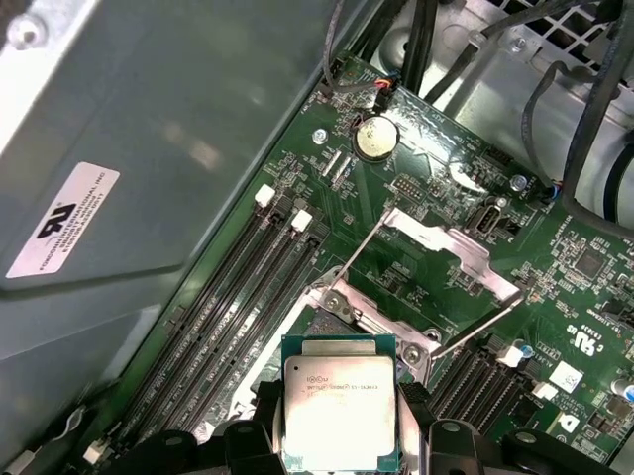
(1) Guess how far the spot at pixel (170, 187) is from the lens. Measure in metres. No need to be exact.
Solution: The camera is 0.13 m from the spot at pixel (170, 187).
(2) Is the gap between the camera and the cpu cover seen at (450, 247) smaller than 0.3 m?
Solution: yes
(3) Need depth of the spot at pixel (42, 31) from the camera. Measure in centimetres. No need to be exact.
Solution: Somewhere near 5 cm.
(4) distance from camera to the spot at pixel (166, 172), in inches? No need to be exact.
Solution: I'd estimate 5 in.
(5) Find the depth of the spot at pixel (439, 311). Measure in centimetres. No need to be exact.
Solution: 19 cm or so.
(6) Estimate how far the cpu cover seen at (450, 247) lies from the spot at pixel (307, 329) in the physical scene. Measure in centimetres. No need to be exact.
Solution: About 8 cm apart.
